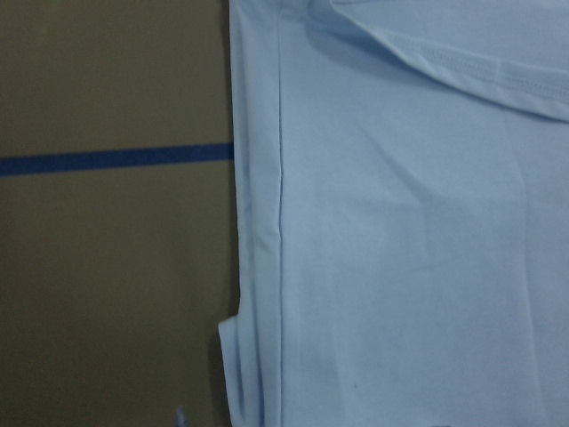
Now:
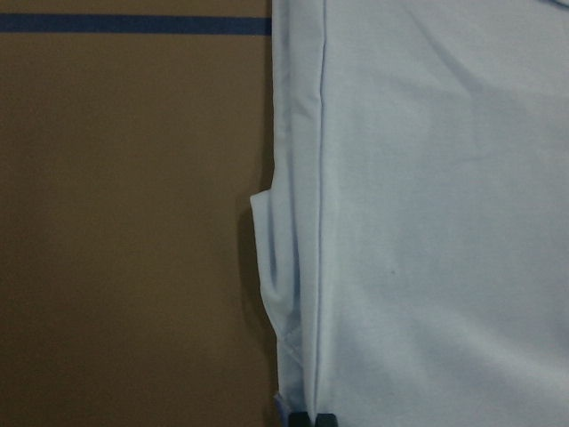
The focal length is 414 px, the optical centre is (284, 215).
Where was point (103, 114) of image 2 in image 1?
[77, 252]
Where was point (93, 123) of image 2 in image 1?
[68, 262]
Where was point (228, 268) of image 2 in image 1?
[200, 397]
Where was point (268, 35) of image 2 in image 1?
[230, 159]
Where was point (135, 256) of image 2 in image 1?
[112, 393]
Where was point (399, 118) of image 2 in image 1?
[356, 234]
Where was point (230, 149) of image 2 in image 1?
[199, 278]
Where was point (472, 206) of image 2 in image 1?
[427, 315]
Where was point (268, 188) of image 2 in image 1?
[235, 314]
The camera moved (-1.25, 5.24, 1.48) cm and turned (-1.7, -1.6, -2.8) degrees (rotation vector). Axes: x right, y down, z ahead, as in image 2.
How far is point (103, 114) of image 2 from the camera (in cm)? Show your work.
In image 1: (77, 252)
Lens distortion: small
With the camera's turn undone = (77, 252) rotated by (1.7, 1.6, 2.8) degrees = (90, 230)
Shift in y = 230 - 114 = 116 px
Pixels from centre = 230 - 215 = 15 px
Depth = (focal length * move down - pixels from centre * move ahead) / shift = (414 * 5.24 - 15 * 1.48) / 116 = (2169.36 - 22.2) / 116 = 2147.16 / 116 = 18.5 cm
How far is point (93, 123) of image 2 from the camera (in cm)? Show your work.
In image 1: (68, 262)
Lens distortion: small
With the camera's turn undone = (68, 262) rotated by (1.7, 1.6, 2.8) degrees = (81, 239)
Shift in y = 239 - 123 = 116 px
Pixels from centre = 239 - 215 = 24 px
Depth = (focal length * move down - pixels from centre * move ahead) / shift = (414 * 5.24 - 24 * 1.48) / 116 = (2169.36 - 35.52) / 116 = 2133.84 / 116 = 18.4 cm
